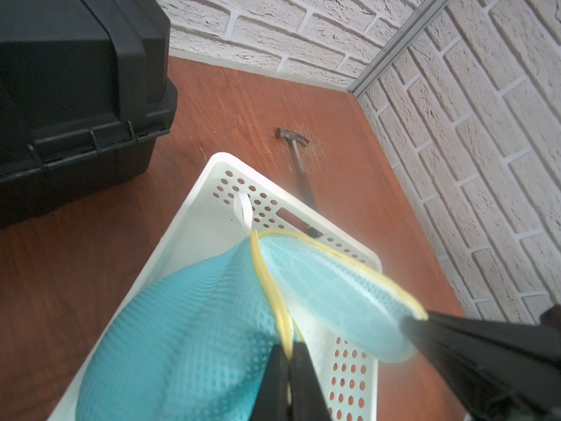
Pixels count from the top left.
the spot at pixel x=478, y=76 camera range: 482 millimeters
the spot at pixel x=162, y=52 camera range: 175 millimeters
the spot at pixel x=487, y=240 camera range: 514 millimeters
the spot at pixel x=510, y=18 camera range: 435 millimeters
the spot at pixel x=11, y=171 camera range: 149 millimeters
